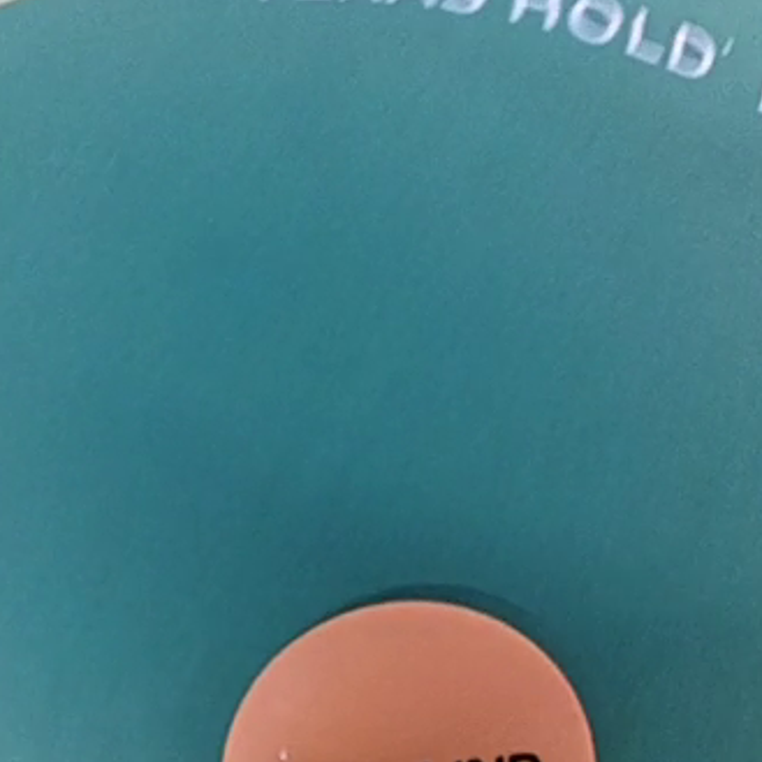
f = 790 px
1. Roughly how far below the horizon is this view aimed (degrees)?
~73°
